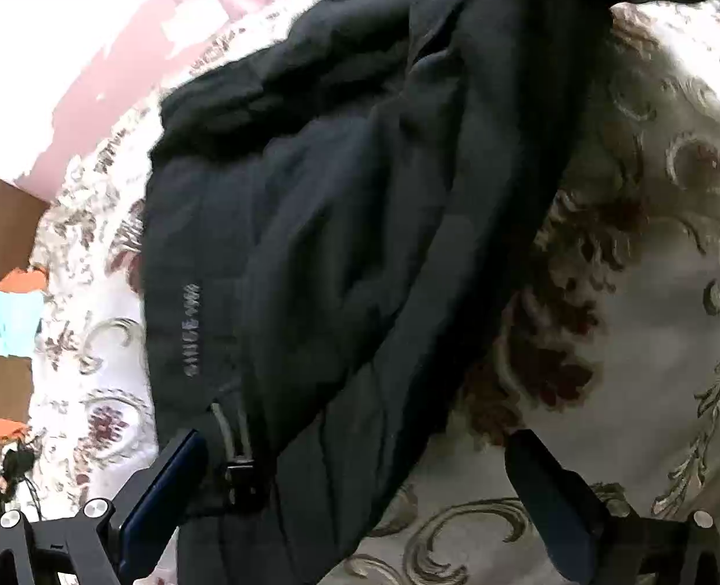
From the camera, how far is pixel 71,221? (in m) That's 0.844 m.
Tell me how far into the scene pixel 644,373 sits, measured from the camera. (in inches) Maybe 5.0 in.
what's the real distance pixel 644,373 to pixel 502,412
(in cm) My estimate is 7.4 cm.
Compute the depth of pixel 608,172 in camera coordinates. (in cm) Maybe 16.2 cm.
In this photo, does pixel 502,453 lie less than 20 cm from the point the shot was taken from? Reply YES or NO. YES
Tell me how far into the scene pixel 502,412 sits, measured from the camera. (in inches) Pixel 502,412 sits about 5.9 in away.
